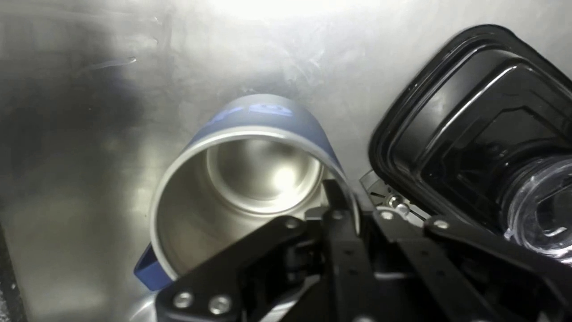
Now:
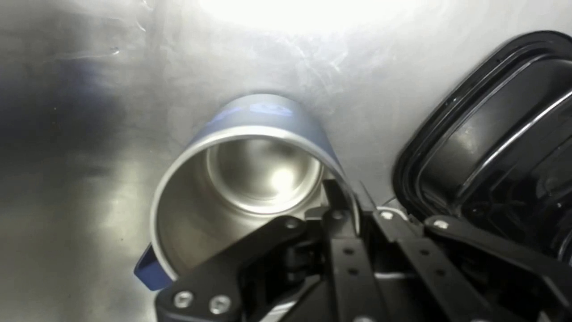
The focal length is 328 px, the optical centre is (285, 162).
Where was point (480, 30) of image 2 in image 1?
[432, 26]
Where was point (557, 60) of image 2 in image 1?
[495, 50]
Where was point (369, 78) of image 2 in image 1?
[343, 70]
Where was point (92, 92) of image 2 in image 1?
[117, 94]
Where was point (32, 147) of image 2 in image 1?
[71, 141]
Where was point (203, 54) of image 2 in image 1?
[205, 58]
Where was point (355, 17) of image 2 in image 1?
[328, 21]
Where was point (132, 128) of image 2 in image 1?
[150, 122]
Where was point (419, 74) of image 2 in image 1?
[385, 65]
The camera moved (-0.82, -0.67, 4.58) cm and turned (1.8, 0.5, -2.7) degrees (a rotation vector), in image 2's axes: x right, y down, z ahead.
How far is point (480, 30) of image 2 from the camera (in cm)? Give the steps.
In image 1: (432, 26)
Lens distortion: small
With the camera's turn undone = (432, 26) rotated by (-1.8, -0.5, 2.7) degrees = (433, 45)
Shift in x = 433 - 480 = -47 px
Pixels from centre = 433 - 285 = 148 px
Depth = (focal length * move right - pixels from centre * move ahead) / shift = (328 * (-0.82) - 148 * 4.58) / (-47) = (-268.96 - 677.84) / (-47) = -946.8 / (-47) = 20.1 cm
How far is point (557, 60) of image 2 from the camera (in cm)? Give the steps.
In image 1: (495, 50)
Lens distortion: small
With the camera's turn undone = (495, 50) rotated by (-1.8, -0.5, 2.7) degrees = (494, 72)
Shift in x = 494 - 557 = -63 px
Pixels from centre = 494 - 285 = 209 px
Depth = (focal length * move right - pixels from centre * move ahead) / shift = (328 * (-0.82) - 209 * 4.58) / (-63) = (-268.96 - 957.22) / (-63) = -1226.18 / (-63) = 19.5 cm
